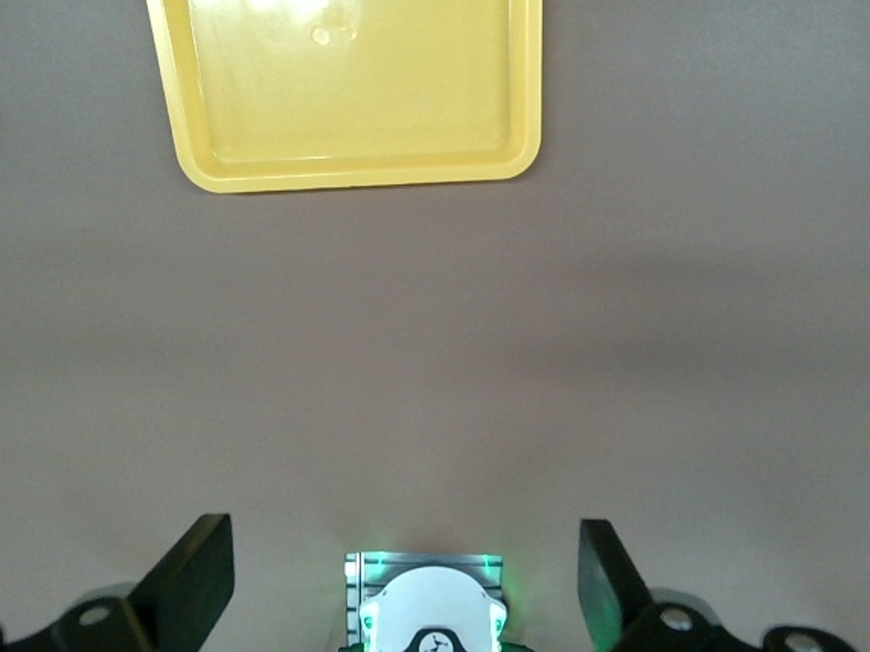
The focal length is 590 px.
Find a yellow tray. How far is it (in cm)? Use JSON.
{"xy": [322, 67], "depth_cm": 53.9}
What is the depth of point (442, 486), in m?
0.705
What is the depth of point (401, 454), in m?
0.688
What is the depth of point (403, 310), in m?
0.625
